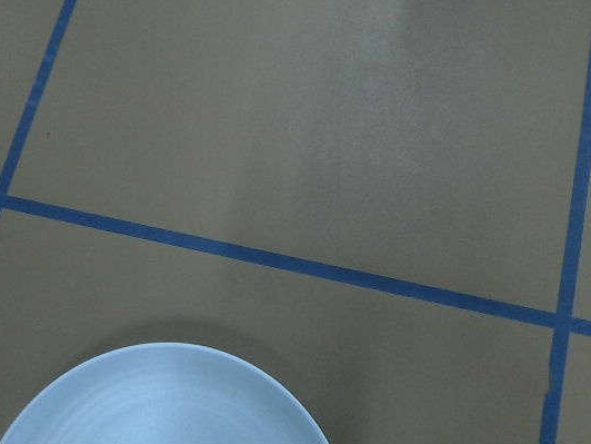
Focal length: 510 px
measured depth of the point at [299, 47] (centimetres)	39.0
the point at [104, 353] camera depth (centimetres)	31.9
estimated depth of the point at [507, 36] (centimetres)	38.3
depth to the point at [324, 238] (centimetres)	35.5
spatial distance the point at [372, 139] to the point at [311, 22] (centimetres)	10.5
the point at [446, 436] depth estimate (centimetres)	32.1
the point at [372, 139] camera range (centimetres)	37.0
